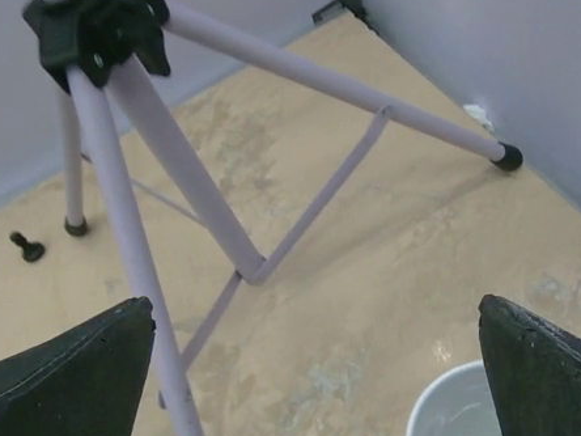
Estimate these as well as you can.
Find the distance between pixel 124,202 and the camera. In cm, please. 24.2
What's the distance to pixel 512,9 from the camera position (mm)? 396
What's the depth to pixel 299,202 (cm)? 48.3
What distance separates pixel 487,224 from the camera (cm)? 41.7
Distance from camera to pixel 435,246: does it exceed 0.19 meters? yes
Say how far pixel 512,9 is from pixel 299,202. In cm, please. 21.7
